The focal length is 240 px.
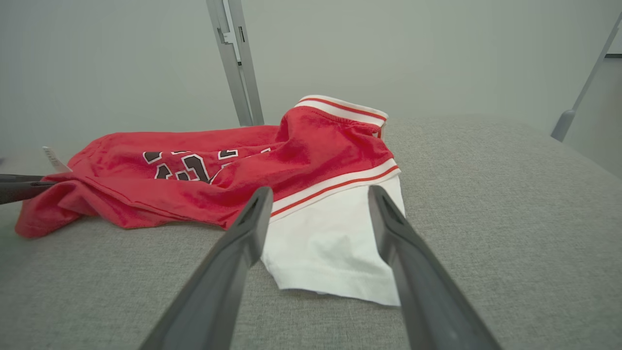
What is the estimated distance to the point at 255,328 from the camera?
0.156m

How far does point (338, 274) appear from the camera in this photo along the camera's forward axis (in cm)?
16.4

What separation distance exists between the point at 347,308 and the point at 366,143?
0.470 ft

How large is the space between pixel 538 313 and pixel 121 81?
0.939m

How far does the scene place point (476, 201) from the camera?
235 mm

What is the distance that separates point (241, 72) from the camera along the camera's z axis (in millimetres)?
659

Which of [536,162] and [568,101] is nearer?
[536,162]

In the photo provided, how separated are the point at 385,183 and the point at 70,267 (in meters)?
0.289

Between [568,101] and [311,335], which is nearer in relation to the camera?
[311,335]

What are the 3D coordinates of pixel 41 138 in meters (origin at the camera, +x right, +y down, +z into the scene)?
(-0.923, -0.121, 0.776)

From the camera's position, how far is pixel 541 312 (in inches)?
5.96

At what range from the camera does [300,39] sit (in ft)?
2.001

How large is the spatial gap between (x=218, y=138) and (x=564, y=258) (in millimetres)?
374

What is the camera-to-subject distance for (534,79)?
0.656 metres

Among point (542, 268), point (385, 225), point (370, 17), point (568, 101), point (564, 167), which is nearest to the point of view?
point (385, 225)

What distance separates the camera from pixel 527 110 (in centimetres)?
70.8

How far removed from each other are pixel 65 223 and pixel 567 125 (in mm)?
1178

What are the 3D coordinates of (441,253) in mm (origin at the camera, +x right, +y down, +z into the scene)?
(105, 64, 190)

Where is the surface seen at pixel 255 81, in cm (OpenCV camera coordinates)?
(-15.5, -26.0, 67.2)

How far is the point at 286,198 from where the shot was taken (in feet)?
0.715

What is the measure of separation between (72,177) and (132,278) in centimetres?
14.3

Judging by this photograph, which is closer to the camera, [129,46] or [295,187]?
[295,187]

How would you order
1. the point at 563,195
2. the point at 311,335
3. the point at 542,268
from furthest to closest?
the point at 563,195 > the point at 542,268 > the point at 311,335
